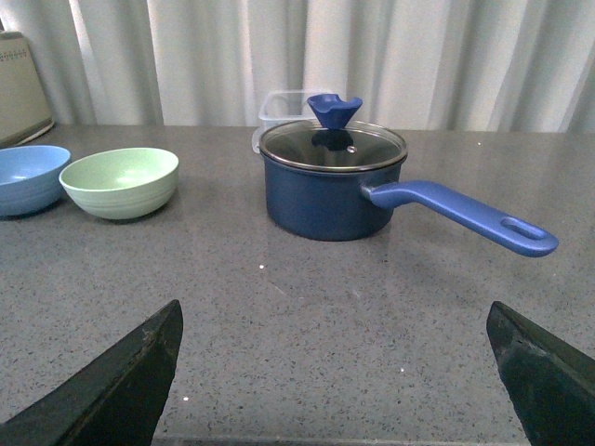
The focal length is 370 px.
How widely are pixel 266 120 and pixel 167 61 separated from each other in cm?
29.7

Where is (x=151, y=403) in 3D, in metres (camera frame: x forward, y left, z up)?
(0.083, 0.033, -0.040)

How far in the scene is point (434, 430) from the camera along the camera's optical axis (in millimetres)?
231

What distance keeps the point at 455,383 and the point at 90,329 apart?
11.23 inches

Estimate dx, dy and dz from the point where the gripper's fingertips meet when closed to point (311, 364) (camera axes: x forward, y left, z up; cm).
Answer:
(17.2, -0.2, -7.9)

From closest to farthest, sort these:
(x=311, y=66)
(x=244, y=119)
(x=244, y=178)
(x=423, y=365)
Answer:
1. (x=423, y=365)
2. (x=244, y=178)
3. (x=311, y=66)
4. (x=244, y=119)

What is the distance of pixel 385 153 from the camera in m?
0.403

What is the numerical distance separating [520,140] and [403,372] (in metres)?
0.648

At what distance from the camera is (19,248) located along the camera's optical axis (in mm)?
399

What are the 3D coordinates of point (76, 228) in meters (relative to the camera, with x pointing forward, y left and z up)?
(0.434, 0.261, -0.001)

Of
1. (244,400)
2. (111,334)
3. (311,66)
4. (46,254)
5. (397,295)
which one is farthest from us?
(311,66)

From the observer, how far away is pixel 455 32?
2.279 feet

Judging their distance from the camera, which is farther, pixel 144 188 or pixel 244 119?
pixel 244 119

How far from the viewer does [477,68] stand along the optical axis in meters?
0.742

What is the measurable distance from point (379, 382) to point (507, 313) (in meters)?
0.189

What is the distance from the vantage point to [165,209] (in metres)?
0.473

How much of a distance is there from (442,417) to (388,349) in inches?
2.37

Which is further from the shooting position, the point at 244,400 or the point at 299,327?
the point at 299,327

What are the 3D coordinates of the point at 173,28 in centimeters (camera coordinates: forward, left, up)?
(70.3, 23.8, 38.2)

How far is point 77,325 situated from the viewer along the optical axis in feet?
0.998

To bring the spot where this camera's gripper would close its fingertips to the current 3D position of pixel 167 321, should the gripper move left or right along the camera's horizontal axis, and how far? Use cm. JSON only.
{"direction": "left", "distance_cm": 3.9}

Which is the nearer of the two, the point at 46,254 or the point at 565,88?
the point at 46,254

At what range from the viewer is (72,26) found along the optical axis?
713 millimetres

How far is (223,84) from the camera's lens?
77.5cm

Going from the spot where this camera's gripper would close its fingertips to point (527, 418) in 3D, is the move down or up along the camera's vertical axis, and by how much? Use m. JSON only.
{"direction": "down", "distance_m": 0.022}

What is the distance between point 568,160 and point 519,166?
0.108m

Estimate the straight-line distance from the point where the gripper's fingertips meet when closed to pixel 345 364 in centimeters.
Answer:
19.1
